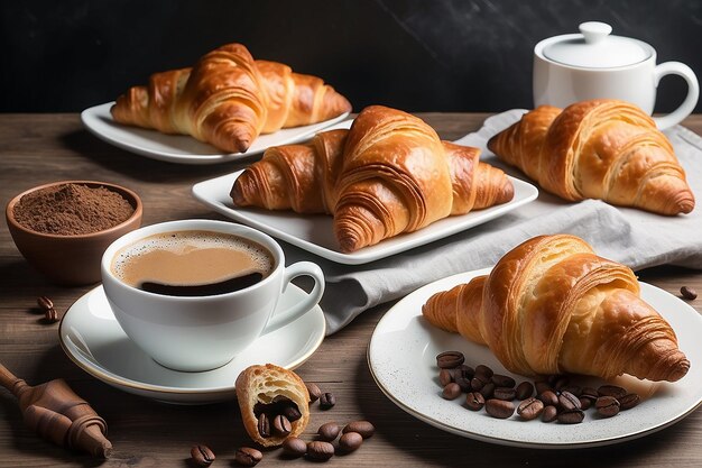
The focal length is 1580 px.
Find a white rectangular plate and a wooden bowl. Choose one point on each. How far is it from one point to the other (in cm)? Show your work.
White rectangular plate: at (324, 234), depth ≈ 103.2 cm
Wooden bowl: at (71, 247), depth ≈ 95.4 cm
Offset in the image plane ≈ 15.2 cm
Depth offset = 103.2 - 95.4 = 7.8 cm
Total distance = √(offset in the image plane² + depth offset²) = √(15.2² + 7.8²) = 17.1 cm
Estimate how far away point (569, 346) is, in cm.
84.3
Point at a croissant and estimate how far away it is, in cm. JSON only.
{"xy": [375, 177], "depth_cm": 102.1}
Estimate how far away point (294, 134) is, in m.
1.217
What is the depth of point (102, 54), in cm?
134.3
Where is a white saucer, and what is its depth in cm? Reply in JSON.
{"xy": [162, 382], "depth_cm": 84.7}
